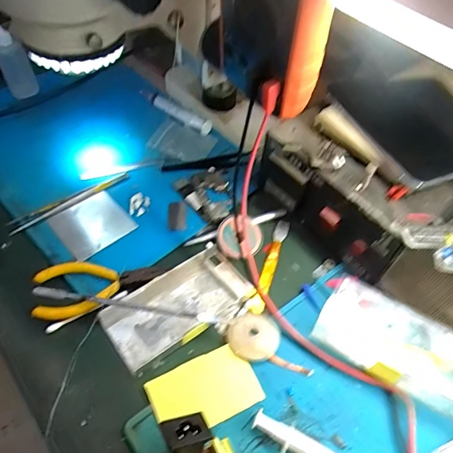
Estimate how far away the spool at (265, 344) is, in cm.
34.2
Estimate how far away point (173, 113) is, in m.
0.507
